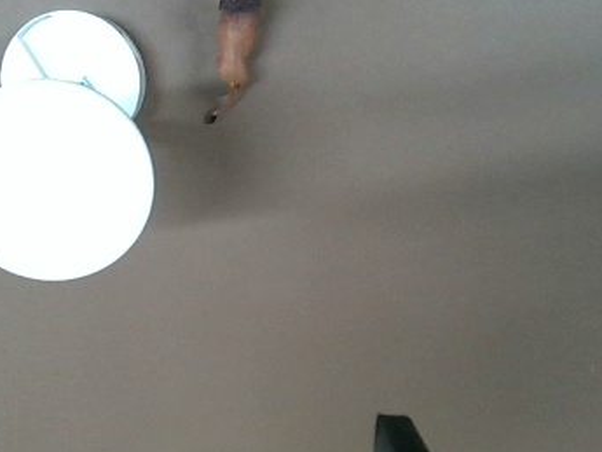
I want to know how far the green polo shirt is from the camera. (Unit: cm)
Not in this picture.

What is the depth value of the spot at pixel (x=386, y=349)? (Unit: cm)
66.8 cm.

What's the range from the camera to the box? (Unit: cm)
Not found.

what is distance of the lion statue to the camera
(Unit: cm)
52.5 cm.

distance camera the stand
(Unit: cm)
36.7 cm.

